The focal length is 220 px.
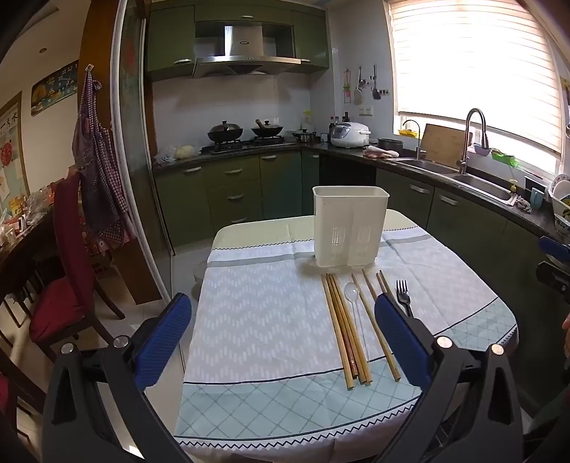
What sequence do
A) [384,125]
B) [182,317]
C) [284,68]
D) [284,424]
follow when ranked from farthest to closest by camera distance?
[284,68]
[384,125]
[284,424]
[182,317]

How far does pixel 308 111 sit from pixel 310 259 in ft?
7.64

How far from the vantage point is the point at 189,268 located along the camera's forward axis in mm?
1653

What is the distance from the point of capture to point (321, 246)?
437mm

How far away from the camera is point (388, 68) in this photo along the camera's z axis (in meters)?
1.32

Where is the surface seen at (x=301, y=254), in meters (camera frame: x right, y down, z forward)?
(0.039, 0.052, 0.511)

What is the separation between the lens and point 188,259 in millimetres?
1762

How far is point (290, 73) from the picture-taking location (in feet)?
6.74

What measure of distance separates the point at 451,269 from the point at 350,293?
27.5cm

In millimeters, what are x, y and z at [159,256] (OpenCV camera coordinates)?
(-832, 163, 1303)

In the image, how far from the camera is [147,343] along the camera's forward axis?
0.07 m

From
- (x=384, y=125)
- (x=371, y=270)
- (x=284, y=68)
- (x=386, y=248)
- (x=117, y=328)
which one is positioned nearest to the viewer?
(x=371, y=270)

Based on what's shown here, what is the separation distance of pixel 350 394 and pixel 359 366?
4.5 cm

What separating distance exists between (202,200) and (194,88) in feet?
3.86

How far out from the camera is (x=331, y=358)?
10.66 inches

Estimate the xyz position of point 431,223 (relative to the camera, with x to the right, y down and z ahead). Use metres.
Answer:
(0.733, -0.044, 0.930)

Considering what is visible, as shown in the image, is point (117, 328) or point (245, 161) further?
point (245, 161)

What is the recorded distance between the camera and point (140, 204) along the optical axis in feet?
3.50

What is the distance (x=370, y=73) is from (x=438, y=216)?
1480mm

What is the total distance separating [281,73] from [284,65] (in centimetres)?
37.2

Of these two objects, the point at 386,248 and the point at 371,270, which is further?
the point at 386,248

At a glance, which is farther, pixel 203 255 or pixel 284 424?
pixel 203 255

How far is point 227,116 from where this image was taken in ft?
6.48
